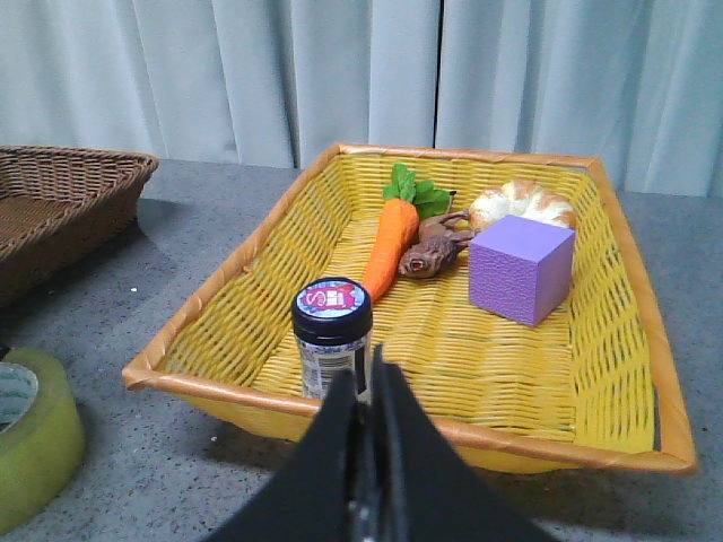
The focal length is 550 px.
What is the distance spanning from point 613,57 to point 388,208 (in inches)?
12.97

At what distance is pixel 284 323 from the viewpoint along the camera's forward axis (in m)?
0.44

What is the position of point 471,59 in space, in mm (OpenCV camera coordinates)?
(133, -233, 655)

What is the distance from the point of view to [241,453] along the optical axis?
34.0cm

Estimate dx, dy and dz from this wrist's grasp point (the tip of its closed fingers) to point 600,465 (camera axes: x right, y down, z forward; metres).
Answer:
(0.108, 0.063, 0.141)

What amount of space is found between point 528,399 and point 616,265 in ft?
0.40

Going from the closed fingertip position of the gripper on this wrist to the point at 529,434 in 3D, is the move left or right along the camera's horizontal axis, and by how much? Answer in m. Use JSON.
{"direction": "right", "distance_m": 0.100}

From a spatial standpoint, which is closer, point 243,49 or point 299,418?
point 299,418

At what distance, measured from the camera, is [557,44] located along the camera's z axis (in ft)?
2.08

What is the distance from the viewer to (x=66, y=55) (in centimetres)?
79.8

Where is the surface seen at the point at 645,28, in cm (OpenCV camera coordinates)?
(31.8, -25.3, 62.0)

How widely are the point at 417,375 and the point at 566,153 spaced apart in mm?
430

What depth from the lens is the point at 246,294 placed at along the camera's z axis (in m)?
0.41

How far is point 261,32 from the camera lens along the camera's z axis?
0.70 metres

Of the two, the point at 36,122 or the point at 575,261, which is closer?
the point at 575,261

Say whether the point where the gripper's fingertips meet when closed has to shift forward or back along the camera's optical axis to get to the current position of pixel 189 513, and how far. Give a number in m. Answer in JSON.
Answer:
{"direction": "forward", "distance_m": 0.188}

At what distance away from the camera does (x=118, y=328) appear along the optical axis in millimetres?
455

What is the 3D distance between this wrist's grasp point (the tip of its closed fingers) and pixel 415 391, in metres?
0.27

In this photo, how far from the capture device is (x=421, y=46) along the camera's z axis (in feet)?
2.15

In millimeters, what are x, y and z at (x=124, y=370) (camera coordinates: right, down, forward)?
(-125, 61, 301)

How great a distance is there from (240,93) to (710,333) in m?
0.59

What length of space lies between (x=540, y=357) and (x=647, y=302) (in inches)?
3.28

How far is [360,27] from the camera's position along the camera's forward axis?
68.8 cm

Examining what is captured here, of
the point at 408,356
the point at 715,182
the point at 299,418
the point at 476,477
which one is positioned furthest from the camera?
the point at 715,182

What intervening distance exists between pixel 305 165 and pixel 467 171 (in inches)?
10.79

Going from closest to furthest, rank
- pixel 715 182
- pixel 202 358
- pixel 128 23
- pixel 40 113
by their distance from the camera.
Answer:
pixel 202 358 < pixel 715 182 < pixel 128 23 < pixel 40 113

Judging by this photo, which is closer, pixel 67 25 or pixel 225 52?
pixel 225 52
